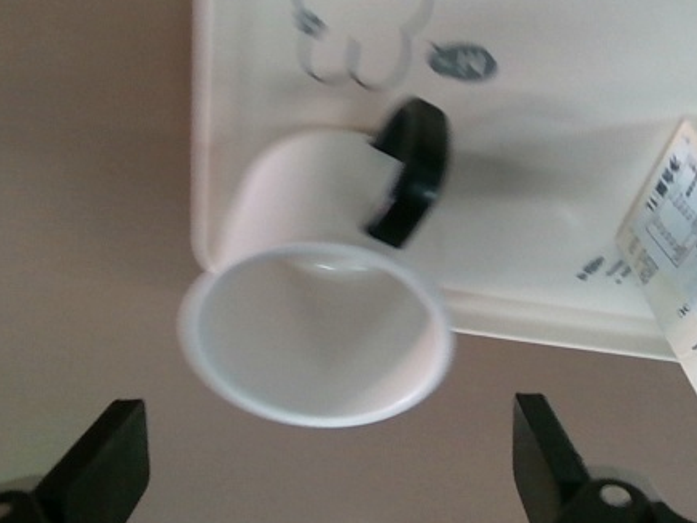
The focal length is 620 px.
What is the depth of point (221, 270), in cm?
21.1
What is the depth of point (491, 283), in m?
0.318
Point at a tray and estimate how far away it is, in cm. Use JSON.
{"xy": [572, 7], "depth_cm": 23.9}
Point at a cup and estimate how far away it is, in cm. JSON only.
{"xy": [313, 328], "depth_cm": 28.7}
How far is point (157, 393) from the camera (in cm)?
37.7
